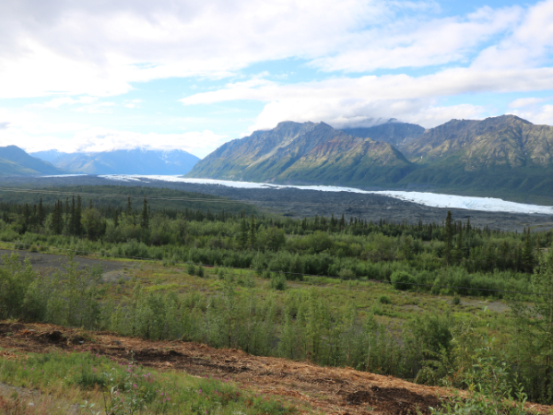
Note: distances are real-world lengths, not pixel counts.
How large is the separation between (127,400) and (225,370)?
5694 mm

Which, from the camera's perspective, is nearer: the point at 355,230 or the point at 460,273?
the point at 460,273

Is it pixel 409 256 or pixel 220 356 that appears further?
pixel 409 256

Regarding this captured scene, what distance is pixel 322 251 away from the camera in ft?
168

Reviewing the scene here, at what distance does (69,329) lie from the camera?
13.1 m

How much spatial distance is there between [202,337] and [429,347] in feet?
30.1

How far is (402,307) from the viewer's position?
28.5 metres

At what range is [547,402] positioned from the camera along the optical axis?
10834 mm

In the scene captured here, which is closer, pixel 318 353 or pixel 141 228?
pixel 318 353

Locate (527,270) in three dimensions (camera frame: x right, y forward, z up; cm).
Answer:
(3139, 4248, -793)

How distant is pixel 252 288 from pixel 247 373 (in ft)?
16.0

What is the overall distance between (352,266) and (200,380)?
35.6 metres

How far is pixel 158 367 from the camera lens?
32.7ft

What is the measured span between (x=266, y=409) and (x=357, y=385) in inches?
135

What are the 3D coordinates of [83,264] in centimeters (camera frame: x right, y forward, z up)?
(-2160, 3809, -637)

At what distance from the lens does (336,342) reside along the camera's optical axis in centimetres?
1293

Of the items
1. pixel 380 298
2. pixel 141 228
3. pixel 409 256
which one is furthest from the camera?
pixel 141 228

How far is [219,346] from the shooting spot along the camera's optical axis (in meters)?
13.6

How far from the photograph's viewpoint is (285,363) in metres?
11.2

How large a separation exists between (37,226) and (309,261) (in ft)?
161

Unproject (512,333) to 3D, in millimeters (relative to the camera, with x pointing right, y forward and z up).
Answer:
(8288, 11914, -4421)

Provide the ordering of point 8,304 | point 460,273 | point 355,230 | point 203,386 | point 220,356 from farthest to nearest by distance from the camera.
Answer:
point 355,230 > point 460,273 > point 8,304 > point 220,356 > point 203,386

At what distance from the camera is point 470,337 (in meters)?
8.63
